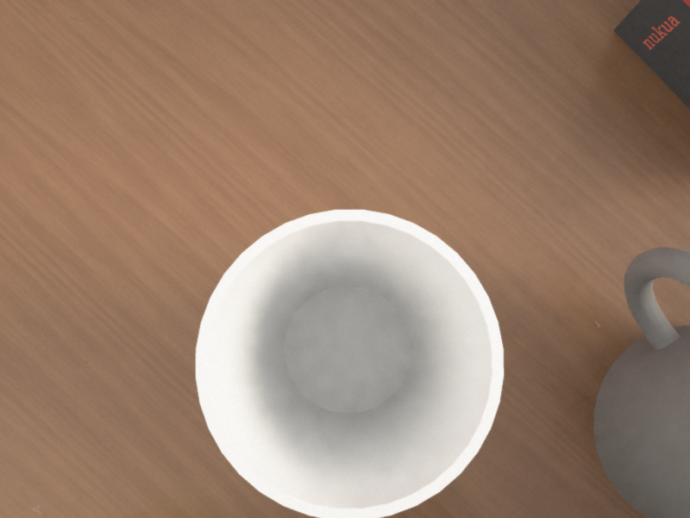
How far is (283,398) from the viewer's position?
10.61 inches

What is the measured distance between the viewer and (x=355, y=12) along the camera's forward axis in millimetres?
316

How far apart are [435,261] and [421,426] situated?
6.2 cm

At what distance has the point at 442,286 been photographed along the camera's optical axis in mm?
221

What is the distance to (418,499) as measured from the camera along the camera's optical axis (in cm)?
19.3

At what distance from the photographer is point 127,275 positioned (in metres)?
0.31

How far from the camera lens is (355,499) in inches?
7.86

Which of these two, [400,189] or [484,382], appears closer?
[484,382]

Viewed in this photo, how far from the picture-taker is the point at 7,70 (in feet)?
1.03

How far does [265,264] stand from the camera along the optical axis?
0.21 metres

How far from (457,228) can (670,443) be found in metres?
0.12

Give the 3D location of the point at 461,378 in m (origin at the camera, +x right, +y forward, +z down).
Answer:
(0.035, 0.224, 0.036)

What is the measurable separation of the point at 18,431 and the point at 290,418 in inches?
4.82

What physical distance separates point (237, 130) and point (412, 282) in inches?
4.43

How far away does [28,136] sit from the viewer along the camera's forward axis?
0.31 meters

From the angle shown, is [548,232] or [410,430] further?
[548,232]

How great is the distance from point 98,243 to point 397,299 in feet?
0.41

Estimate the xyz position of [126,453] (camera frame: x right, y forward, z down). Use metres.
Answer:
(-0.089, 0.300, 0.079)

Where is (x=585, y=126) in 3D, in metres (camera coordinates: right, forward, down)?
(0.101, 0.312, -0.056)

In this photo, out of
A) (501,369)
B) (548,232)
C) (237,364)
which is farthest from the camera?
(548,232)

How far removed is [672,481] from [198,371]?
150mm

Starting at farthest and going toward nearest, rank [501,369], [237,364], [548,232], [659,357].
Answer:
[548,232], [659,357], [237,364], [501,369]

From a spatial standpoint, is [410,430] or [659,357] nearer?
[410,430]
